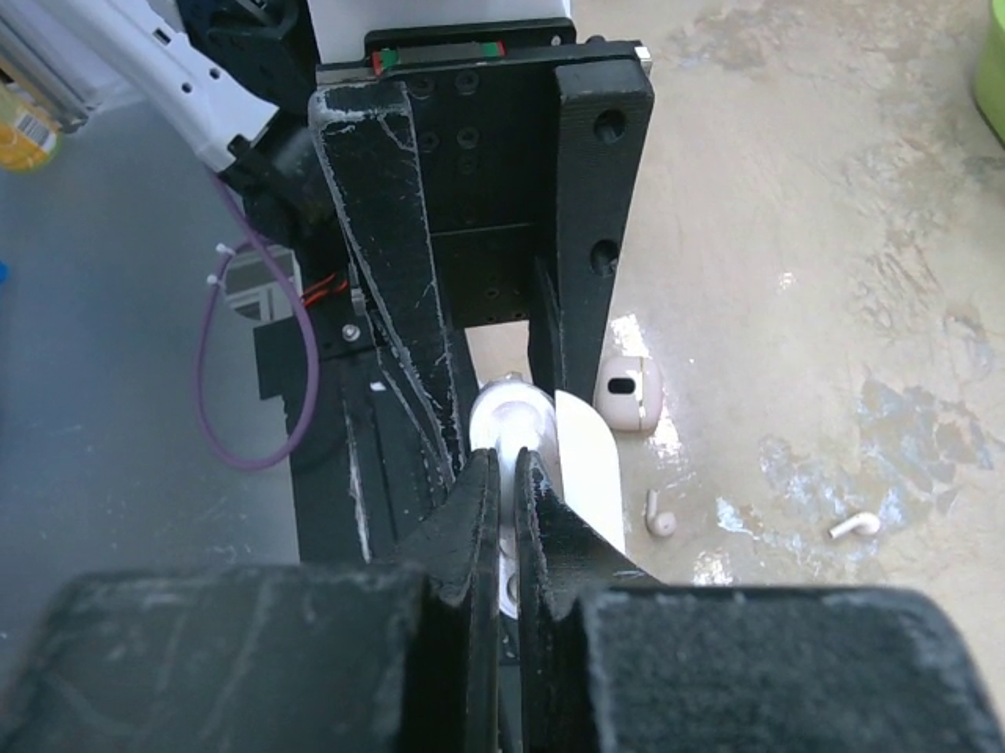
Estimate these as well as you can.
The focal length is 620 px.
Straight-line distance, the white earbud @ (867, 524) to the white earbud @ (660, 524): 0.127 m.
